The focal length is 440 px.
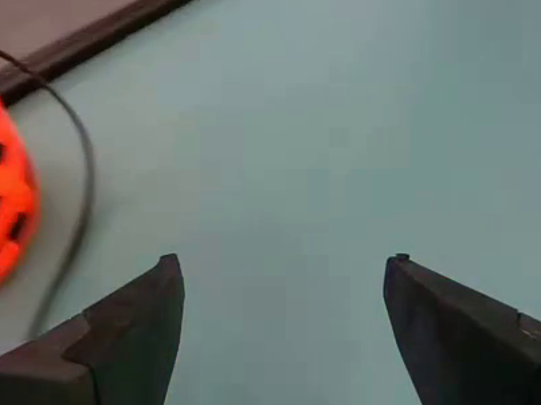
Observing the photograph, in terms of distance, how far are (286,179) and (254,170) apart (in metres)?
0.03

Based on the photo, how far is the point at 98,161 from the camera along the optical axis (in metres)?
0.33

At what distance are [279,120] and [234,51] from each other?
0.09m

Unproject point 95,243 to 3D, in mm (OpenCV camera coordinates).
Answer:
(-121, 28, 294)

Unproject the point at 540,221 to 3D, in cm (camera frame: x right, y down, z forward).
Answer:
(19.3, 1.4, 32.1)

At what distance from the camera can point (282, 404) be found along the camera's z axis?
0.25m

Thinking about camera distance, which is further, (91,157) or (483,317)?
(91,157)

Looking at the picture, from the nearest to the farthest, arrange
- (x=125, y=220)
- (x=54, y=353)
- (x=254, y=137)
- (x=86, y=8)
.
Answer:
(x=54, y=353), (x=125, y=220), (x=254, y=137), (x=86, y=8)

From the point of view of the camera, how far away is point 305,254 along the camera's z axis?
0.30m

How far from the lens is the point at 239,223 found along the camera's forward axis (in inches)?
12.09

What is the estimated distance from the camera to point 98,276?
0.927 feet

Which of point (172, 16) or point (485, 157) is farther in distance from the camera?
point (172, 16)

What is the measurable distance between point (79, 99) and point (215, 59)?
12.2 centimetres

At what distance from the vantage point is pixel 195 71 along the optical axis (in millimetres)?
376

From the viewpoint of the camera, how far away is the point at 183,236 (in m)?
0.30

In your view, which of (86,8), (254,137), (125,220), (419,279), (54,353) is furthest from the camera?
(86,8)

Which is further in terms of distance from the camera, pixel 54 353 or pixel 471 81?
pixel 471 81

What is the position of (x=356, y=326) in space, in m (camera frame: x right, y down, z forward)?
(0.054, 0.078, 0.276)

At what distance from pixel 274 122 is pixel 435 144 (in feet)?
0.42

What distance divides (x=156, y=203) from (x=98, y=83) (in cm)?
13.2

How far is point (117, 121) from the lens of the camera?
1.132 feet

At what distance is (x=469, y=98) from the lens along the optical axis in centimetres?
37.7

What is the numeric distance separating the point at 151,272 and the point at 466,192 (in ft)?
0.96
